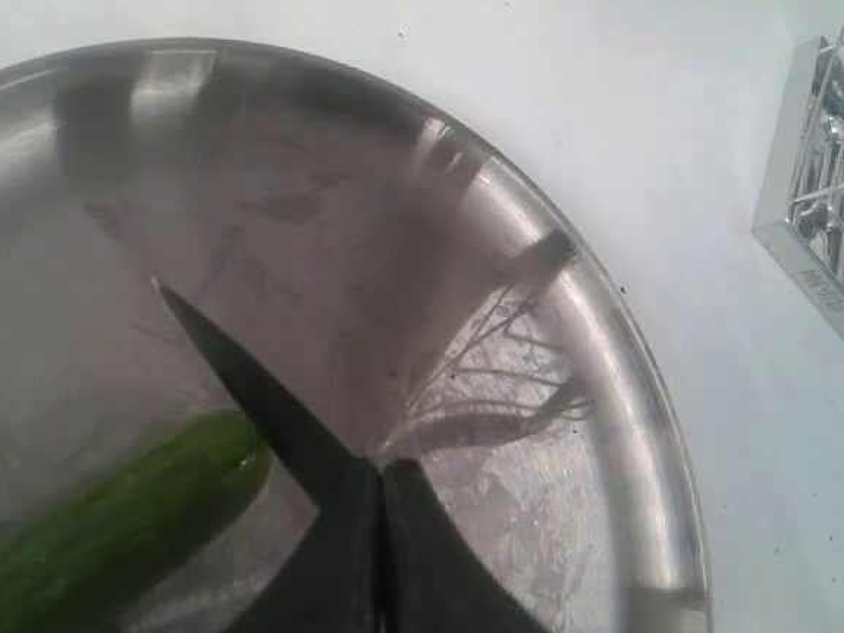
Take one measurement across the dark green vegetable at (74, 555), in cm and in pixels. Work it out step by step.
Actual span ≈ 2.3 cm
Endpoints: (47, 510), (111, 616)
Apparent span = √((111 − 47)² + (616 − 510)²) = 124 px
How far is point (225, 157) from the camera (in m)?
0.19
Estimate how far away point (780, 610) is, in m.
0.28
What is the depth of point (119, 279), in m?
0.17
